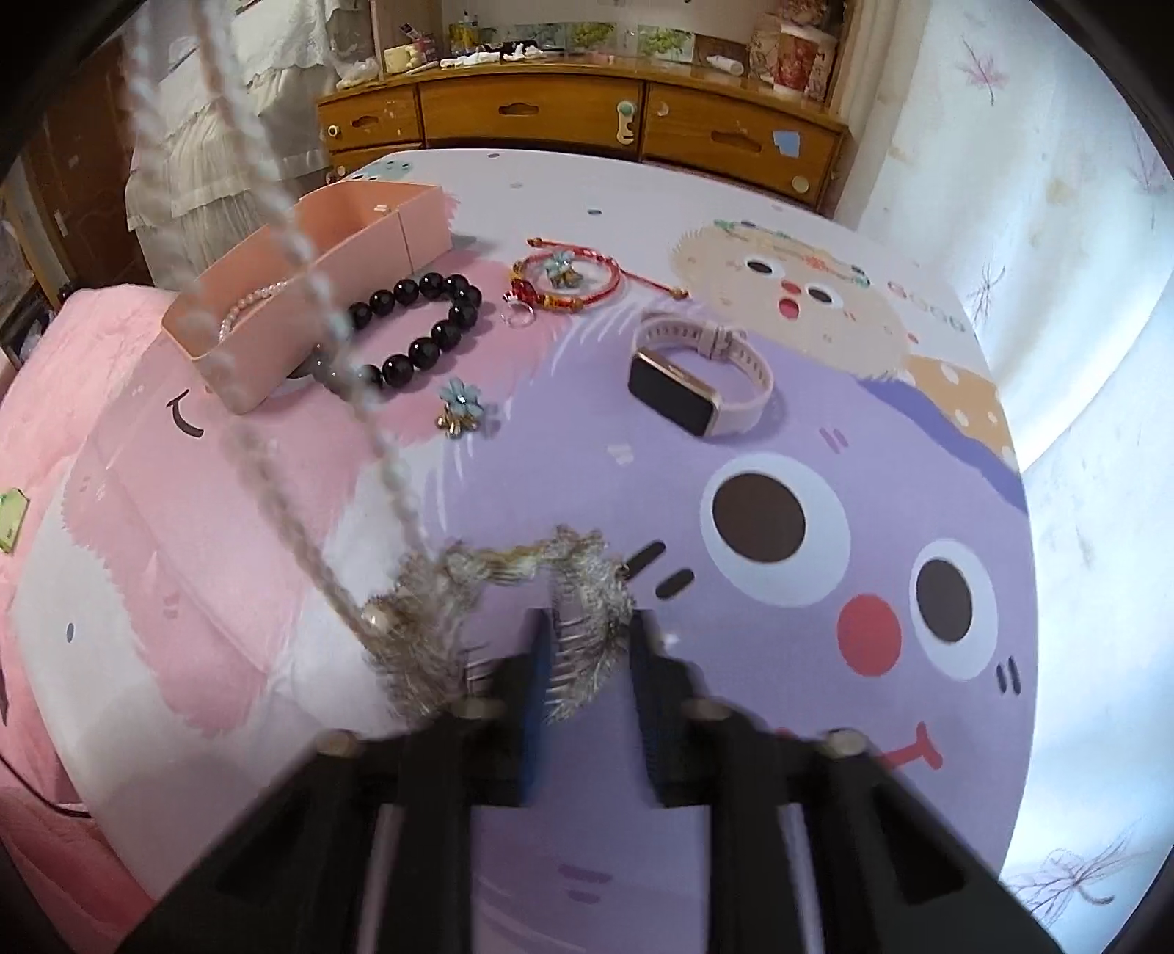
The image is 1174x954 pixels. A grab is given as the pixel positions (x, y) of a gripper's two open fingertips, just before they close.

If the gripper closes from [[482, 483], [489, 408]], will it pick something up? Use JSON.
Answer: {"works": false, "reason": "finger_hits_object"}

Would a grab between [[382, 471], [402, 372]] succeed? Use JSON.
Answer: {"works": false, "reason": "misses"}

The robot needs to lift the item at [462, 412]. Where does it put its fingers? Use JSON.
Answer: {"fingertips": [[455, 444], [470, 378]]}

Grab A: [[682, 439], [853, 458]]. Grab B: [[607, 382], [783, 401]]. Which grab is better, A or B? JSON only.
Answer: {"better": "B", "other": "slips"}

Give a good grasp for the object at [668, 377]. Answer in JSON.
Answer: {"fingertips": [[606, 352], [785, 412]]}

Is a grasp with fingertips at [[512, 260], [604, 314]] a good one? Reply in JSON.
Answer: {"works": true}

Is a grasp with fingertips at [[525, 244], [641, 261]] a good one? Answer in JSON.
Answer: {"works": false, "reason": "slips"}

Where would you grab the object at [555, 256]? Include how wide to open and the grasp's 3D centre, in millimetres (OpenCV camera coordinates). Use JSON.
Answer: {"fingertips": [[517, 258], [625, 305]], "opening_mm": 82, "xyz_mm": [-12, -131, 236]}

